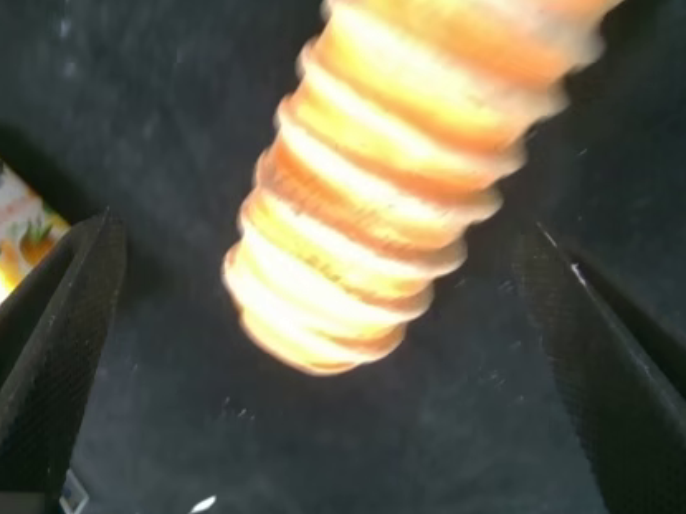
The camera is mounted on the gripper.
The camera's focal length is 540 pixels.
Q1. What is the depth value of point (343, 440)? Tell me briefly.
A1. Close to 9.2 in.

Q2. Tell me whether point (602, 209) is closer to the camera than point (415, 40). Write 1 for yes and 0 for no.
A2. 0

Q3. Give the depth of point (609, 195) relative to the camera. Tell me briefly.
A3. Close to 6.4 in.

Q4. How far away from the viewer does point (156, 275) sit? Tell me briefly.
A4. Maybe 8.0 in.

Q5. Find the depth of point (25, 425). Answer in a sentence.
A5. I'd say 2.8 in.

